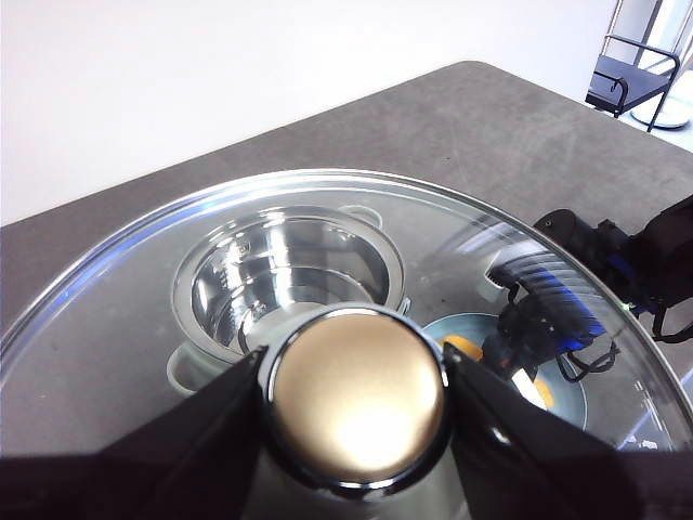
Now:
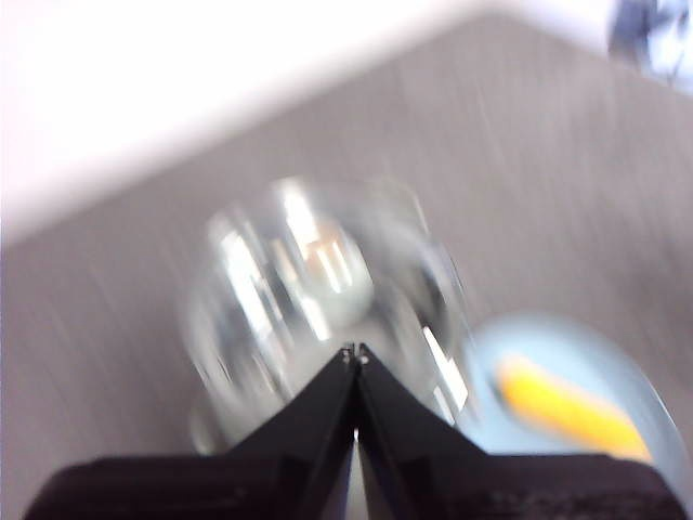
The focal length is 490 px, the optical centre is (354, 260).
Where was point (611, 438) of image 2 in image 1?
hidden
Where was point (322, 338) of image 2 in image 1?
[292, 314]
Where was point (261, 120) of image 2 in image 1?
[255, 136]
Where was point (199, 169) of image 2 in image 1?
[195, 175]
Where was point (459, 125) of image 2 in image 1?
[433, 148]
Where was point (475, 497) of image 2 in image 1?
on the gripper
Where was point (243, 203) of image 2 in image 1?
hidden
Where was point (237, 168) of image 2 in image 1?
[230, 176]
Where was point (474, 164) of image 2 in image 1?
[444, 181]
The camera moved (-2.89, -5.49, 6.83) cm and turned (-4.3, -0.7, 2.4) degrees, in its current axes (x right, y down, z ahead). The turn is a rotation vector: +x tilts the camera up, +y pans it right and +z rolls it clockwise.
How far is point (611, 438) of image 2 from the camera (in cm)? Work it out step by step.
Same point in image 1: hidden, so can't triangulate
Depth by eye ≈ 45.2 cm
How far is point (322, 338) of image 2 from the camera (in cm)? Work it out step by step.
Same point in image 1: (292, 314)
Lens distortion: small
With the camera's turn undone = (292, 314) rotated by (4.3, 0.7, -2.4) degrees = (300, 279)
Parallax in y = 279 - 338 = -59 px
Pixels from centre = 279 - 260 = 19 px
Depth = (focal length * move down - pixels from centre * move ahead) / parallax = (490 * (-5.49) - 19 * 6.83) / (-59) = (-2690.1 - 129.77) / (-59) = -2819.87 / (-59) = 47.8 cm
